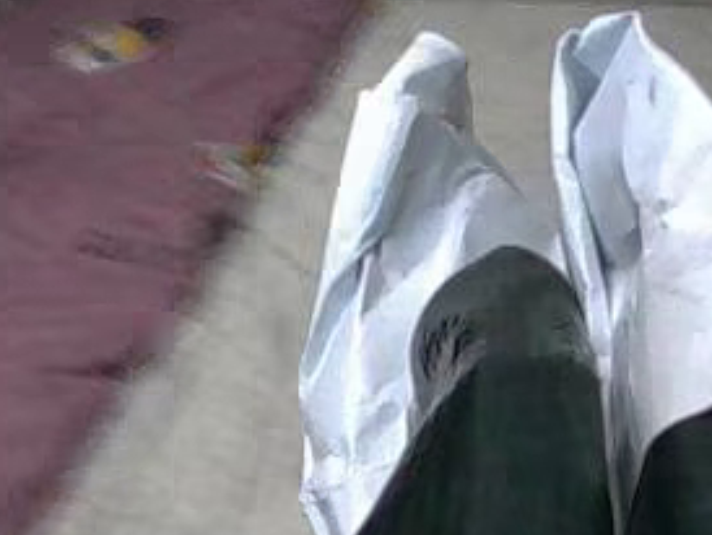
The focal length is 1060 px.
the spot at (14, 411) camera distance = 724 millimeters
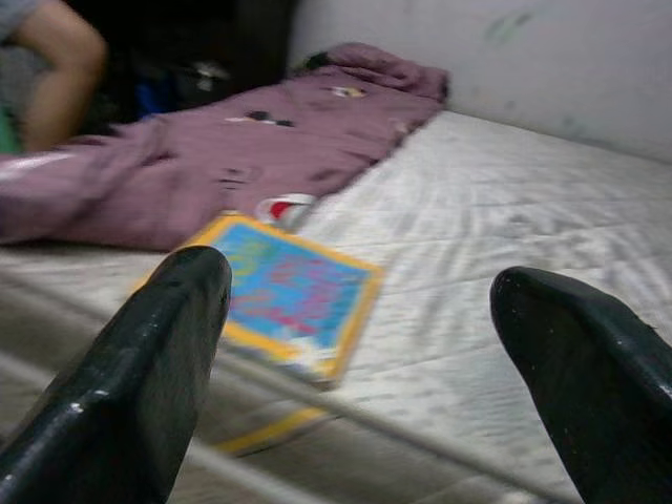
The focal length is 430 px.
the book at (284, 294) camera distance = 394 millimeters
